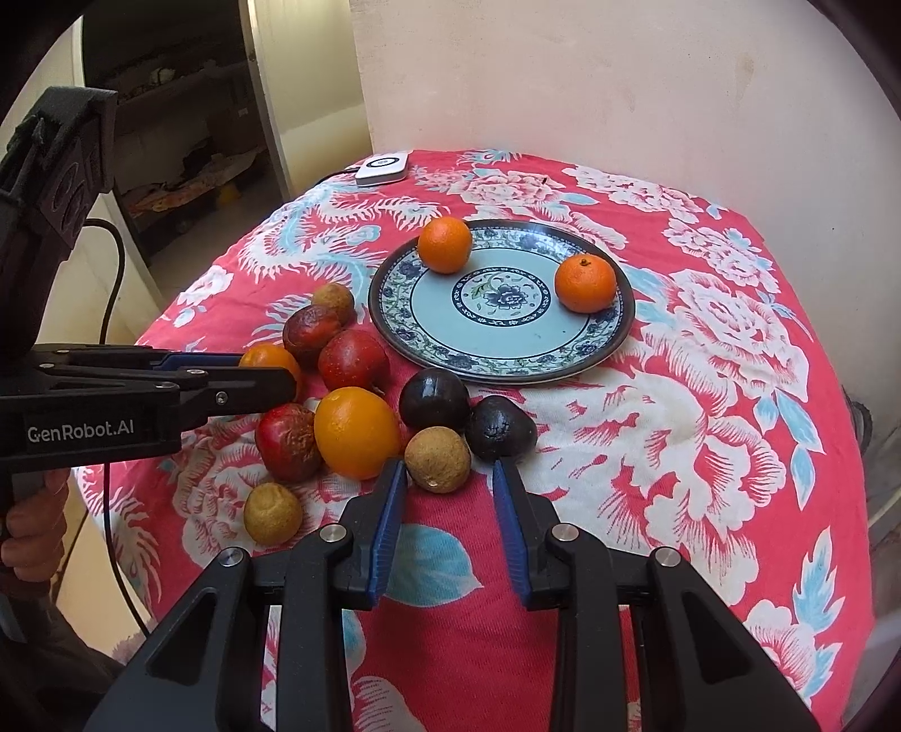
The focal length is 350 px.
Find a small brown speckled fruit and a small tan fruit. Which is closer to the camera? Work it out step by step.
Small brown speckled fruit: at (436, 456), depth ≈ 11.7 cm
Small tan fruit: at (333, 295), depth ≈ 17.9 cm
Compare the depths: 11.7 < 17.9
Answer: small brown speckled fruit
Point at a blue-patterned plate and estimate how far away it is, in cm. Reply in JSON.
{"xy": [493, 321], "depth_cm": 18.1}
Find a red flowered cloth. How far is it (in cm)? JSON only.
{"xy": [711, 441], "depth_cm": 12.7}
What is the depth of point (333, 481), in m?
0.129
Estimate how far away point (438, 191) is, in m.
0.321
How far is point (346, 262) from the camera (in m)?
0.240
